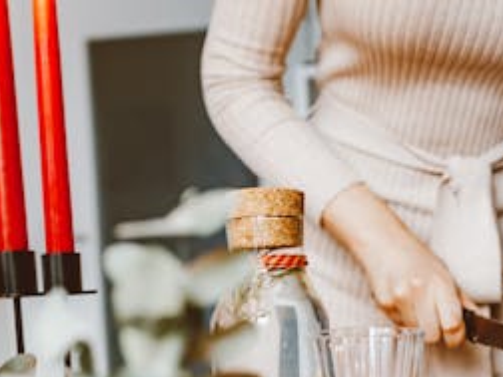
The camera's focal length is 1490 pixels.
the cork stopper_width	5.6 centimetres
